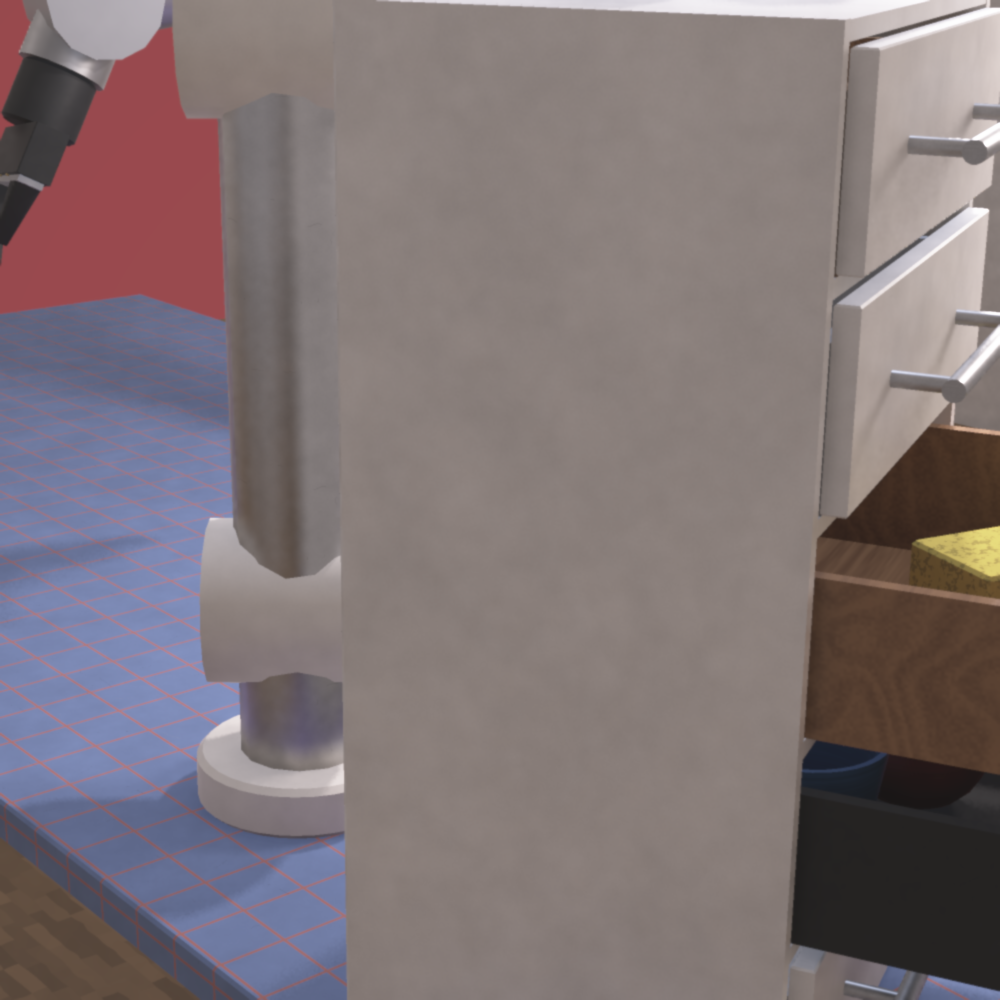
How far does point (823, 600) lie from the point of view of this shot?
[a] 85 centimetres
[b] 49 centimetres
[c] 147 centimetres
a
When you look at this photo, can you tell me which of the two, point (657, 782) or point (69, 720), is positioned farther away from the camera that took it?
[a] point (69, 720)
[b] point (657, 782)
a
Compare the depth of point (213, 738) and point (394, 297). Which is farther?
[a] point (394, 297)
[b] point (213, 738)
b
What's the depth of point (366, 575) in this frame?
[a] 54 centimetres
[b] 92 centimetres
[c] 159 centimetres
b
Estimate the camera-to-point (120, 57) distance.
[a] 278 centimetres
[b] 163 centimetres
b
